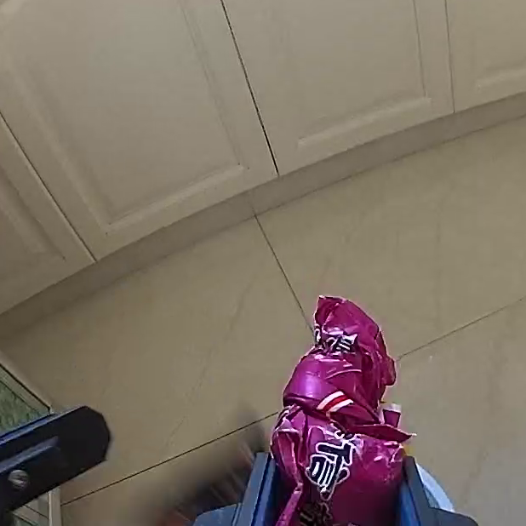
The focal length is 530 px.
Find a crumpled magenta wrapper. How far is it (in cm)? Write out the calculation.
Position in the image: (333, 450)
Edges: (270, 451), (402, 471)
Apparent size = sqrt((402 - 270)^2 + (471 - 451)^2) = 134 px
Real size ≈ 3.0 cm
Depth = focal length * real size / apparent size = 530 * 3.0 / 134 = 11.9 cm
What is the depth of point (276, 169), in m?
1.05
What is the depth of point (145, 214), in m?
1.01
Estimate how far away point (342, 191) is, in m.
1.12
